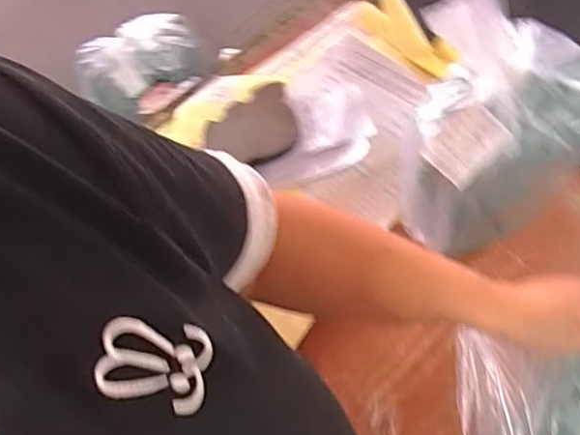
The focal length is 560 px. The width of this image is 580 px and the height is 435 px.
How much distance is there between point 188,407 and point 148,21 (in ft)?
4.71

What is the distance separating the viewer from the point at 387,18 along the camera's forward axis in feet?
2.55

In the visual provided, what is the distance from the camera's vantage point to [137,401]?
0.664 ft

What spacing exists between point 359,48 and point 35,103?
0.60 metres

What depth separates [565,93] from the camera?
18.68 inches

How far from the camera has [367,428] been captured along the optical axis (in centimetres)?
59.0

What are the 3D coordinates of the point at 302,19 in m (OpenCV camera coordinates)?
(0.023, -0.294, 0.845)

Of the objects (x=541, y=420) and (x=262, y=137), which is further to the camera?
(x=262, y=137)

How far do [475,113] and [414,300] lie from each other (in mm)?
186

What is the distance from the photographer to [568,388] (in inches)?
15.84

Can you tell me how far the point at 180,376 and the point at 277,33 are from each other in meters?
0.71

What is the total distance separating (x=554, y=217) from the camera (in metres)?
0.65

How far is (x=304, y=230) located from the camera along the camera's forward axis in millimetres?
392

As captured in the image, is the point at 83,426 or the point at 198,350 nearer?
the point at 83,426

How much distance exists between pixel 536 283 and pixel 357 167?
333 mm

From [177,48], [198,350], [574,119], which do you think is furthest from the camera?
[177,48]

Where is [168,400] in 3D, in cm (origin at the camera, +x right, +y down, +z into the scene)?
(-4.1, 6.5, 21.0)

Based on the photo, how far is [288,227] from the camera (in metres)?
0.39

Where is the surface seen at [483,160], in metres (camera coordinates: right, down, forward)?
(0.172, -0.051, 0.472)

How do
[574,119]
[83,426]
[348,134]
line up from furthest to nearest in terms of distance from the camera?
[348,134] > [574,119] > [83,426]

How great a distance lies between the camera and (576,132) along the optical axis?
46.0cm

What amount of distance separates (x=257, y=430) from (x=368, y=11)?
692 millimetres
